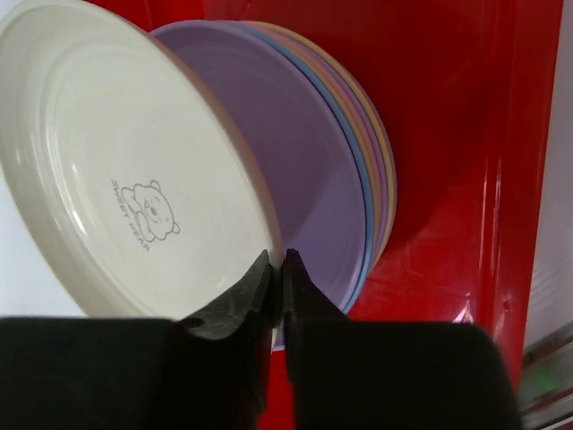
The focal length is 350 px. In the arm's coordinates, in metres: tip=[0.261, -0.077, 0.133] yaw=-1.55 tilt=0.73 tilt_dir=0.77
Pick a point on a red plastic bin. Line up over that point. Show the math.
Red plastic bin: pixel (454, 72)
Where the gripper would land: (321, 228)
Gap right in the picture ≈ 0.041 m
Gap up in the picture ≈ 0.076 m
Picture right, in the arm's axes = (cos(yaw), sin(yaw)) = (cos(-1.55), sin(-1.55)) = (0.021, -1.000)
Picture up, in the arm's axes = (-sin(yaw), cos(yaw)) = (1.000, 0.021)
Move = gap right · picture right + gap up · picture up = 0.041 · (0.021, -1.000) + 0.076 · (1.000, 0.021) = (0.077, -0.039) m
New position = tip + move = (0.261, -0.077) + (0.077, -0.039) = (0.338, -0.116) m
Length of the move = √(0.077² + (-0.039)²) = 0.086 m
Lined up before the move (within 0.02 m)? 0.086 ≥ 0.02, so no
